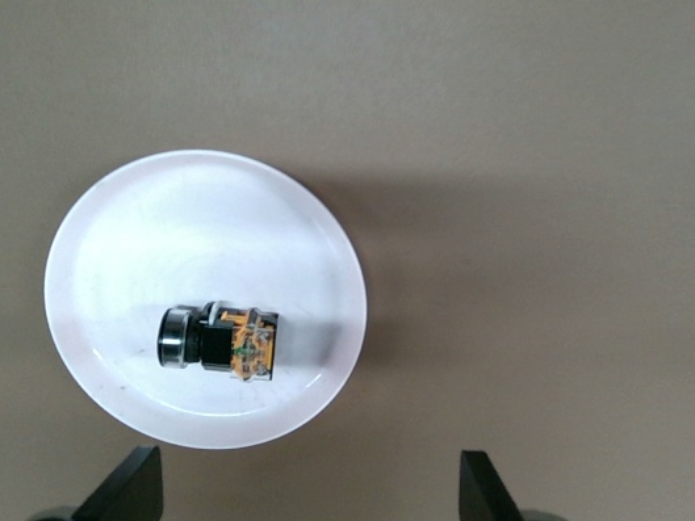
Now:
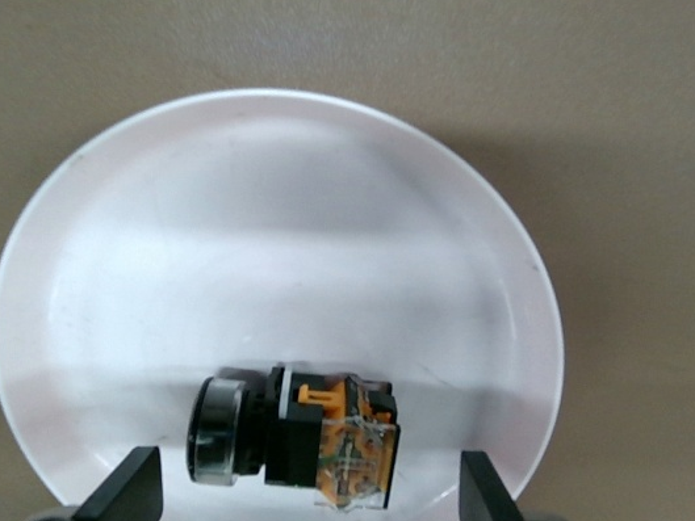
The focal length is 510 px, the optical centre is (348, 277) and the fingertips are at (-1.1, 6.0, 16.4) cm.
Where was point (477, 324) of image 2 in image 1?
[325, 281]
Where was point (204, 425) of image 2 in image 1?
[166, 332]
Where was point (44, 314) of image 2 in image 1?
[72, 272]
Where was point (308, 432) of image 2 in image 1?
[225, 334]
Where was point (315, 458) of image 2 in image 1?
[230, 349]
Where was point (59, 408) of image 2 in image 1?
[80, 329]
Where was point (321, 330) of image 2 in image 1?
[236, 282]
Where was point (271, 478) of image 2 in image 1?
[205, 362]
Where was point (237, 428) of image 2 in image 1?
[185, 334]
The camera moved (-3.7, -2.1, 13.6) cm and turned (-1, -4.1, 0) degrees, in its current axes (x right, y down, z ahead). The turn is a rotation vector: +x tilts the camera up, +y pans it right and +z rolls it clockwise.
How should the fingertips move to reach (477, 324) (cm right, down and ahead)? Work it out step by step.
Same point in image 1: (325, 281)
Lens distortion: small
Without the rotation = (325, 281) rotated by (1, 4.1, 0) degrees = (362, 272)
Shift in x = 362 − 477 = -115 px
Pixels from centre = 362 − 348 = 14 px
Depth = (focal length × move right − pixels from centre × move ahead) / shift = (510 × (-3.7) − 14 × 13.6) / (-115) = (-1887 − 190.4) / (-115) = -2077.4 / (-115) = 18.1 cm
Right of the camera = (x − centre x) × depth / focal length = (477 − 348) × 18.1 / 510 = 4.6 cm
Down from the camera = (y − centre y) × depth / focal length = (324 − 277) × 18.1 / 510 = 1.7 cm
Offset = (right, down, depth) − fingertips = (4.6, 1.7, 18.1) − (-1.1, 6.0, 16.4) = (5.7, -4.3, 1.7) cm
Between the fingers? no
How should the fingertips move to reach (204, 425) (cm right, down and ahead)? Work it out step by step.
Same point in image 1: (166, 332)
Lens distortion: small
Without the rotation = (166, 332) rotated by (1, 4.1, 0) degrees = (206, 322)
Shift in y = 322 − 425 = -103 px
Pixels from centre = 322 − 277 = 45 px
Depth = (focal length × move down − pixels from centre × move ahead) / shift = (510 × (-2.1) − 45 × 13.6) / (-103) = (-1071 − 612) / (-103) = -1683 / (-103) = 16.3 cm
Right of the camera = (x − centre x) × depth / focal length = (204 − 348) × 16.3 / 510 = -4.6 cm
Down from the camera = (y − centre y) × depth / focal length = (425 − 277) × 16.3 / 510 = 4.7 cm
Offset = (right, down, depth) − fingertips = (-4.6, 4.7, 16.3) − (-1.1, 6.0, 16.4) = (-3.5, -1.3, -0.1) cm
Between the fingers? maybe
